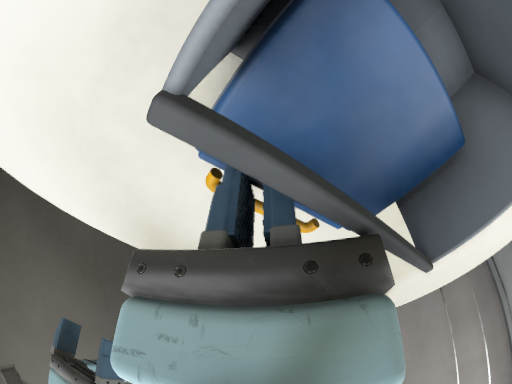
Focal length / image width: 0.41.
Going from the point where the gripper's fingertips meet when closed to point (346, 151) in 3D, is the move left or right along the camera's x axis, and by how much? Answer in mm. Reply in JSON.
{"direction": "right", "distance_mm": 51}

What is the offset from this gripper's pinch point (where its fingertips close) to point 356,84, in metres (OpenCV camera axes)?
(0.047, -0.044, -0.047)

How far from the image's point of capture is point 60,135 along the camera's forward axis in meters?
0.171

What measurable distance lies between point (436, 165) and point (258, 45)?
0.144m

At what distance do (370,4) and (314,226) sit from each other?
16.9 centimetres

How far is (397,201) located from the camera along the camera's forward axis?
0.504 ft

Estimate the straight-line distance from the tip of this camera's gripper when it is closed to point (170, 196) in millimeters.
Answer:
152

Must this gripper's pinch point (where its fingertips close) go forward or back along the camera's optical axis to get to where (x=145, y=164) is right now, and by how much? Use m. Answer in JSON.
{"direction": "forward", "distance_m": 0.074}

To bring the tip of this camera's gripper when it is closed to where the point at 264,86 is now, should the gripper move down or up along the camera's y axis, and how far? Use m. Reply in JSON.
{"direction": "up", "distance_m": 0.041}

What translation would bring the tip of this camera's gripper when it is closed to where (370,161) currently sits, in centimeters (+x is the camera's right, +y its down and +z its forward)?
(6.9, -1.1, -1.4)

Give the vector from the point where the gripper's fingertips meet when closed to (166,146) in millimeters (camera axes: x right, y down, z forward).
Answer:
(-89, -37, 58)

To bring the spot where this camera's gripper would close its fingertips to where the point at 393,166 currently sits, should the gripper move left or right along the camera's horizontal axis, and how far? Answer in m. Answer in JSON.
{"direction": "right", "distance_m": 0.089}

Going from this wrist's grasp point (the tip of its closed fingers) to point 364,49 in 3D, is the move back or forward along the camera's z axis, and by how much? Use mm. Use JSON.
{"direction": "back", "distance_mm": 60}

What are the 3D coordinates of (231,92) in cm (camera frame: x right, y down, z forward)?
(-1.2, -4.7, 9.2)

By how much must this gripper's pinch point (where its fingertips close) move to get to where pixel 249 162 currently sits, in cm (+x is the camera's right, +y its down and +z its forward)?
(-0.3, 0.1, -8.4)

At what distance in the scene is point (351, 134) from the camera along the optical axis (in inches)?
4.13

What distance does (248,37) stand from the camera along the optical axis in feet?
0.384

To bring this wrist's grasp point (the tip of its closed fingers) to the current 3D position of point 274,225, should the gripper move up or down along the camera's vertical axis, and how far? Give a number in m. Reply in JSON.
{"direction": "down", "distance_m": 0.021}

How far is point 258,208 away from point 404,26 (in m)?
0.155

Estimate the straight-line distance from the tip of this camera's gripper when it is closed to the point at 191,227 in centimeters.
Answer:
18.9
